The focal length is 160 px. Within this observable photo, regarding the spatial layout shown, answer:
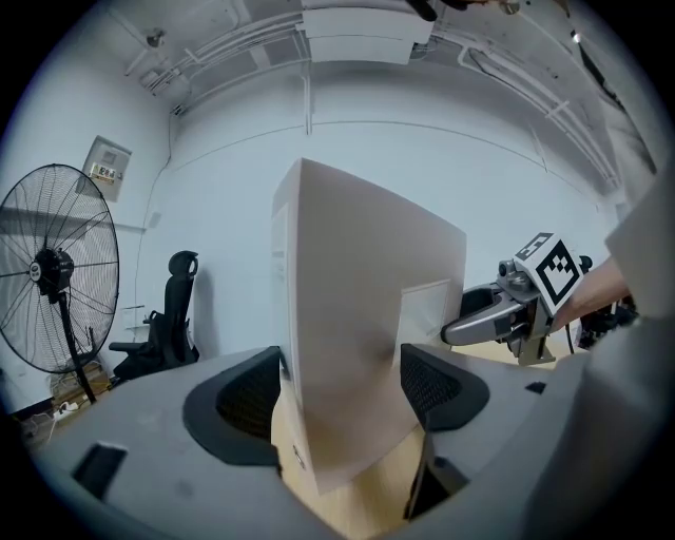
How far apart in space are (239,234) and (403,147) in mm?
1309

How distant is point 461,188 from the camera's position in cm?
89.3

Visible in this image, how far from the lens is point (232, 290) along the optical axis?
39.49 inches

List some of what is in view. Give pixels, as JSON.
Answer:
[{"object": "box", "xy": [359, 348]}]

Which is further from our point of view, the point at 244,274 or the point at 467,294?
the point at 244,274

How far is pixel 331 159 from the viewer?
3.127 feet

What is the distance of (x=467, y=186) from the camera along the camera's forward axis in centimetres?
88.9

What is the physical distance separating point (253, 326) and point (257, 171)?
1118 millimetres

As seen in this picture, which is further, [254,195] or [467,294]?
[254,195]

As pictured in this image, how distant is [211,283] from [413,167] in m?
1.68

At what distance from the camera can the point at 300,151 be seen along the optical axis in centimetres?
96.8

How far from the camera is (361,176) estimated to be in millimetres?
941

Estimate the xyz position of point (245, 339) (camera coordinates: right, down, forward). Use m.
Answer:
(-0.677, 0.506, 1.000)

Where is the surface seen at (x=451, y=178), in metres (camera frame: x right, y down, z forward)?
(0.798, -0.642, 0.898)

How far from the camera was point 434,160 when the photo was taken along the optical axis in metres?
0.91

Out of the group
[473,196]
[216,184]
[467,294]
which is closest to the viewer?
[467,294]

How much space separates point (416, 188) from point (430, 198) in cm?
11.9

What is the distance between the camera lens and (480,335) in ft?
0.39
